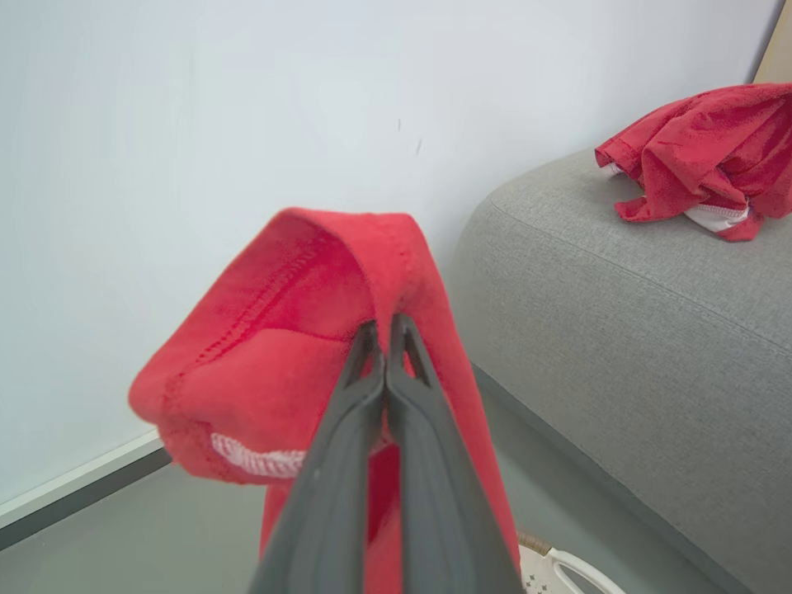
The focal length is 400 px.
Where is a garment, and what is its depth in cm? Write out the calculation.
Pixel: (715, 151)
Endpoints: (714, 91), (719, 235)
Apparent size = √((719 − 714)² + (235 − 91)²) = 144 px
True size ≈ 12.4 cm
Distance = focal length × true size / apparent size = 400 × 12.4 / 144 = 34.4 cm
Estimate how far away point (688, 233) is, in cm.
36.6
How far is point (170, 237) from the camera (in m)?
0.411
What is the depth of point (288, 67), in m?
0.398
